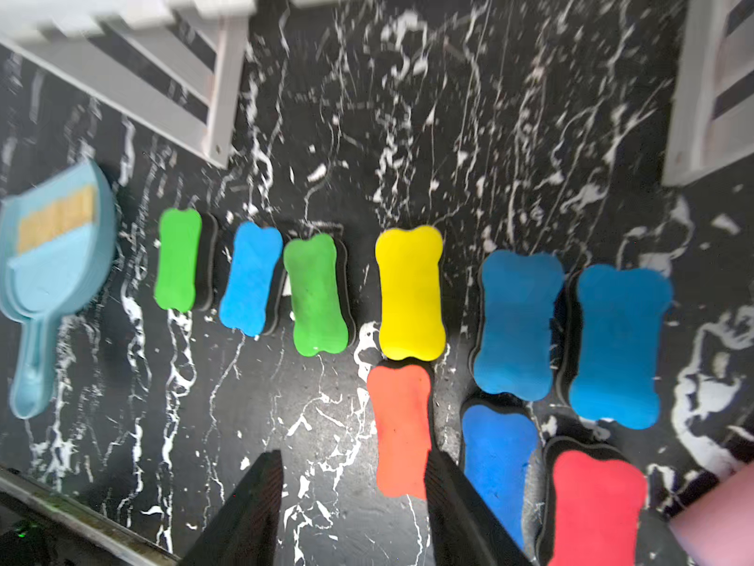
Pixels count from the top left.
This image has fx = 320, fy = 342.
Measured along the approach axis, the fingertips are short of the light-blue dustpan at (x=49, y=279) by 19 cm.
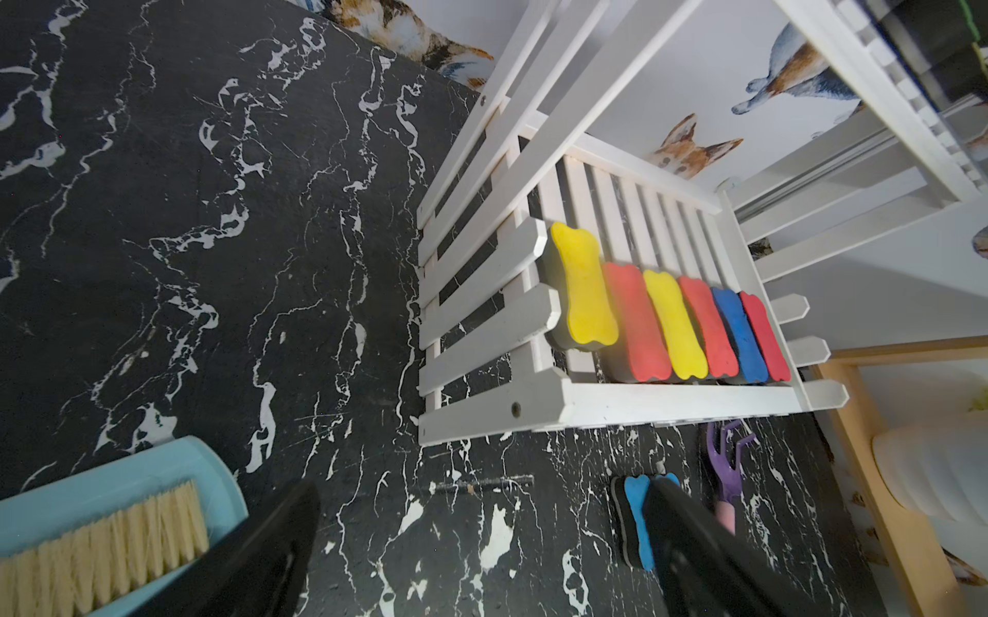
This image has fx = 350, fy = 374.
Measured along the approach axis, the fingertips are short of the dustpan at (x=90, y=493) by 6 cm.
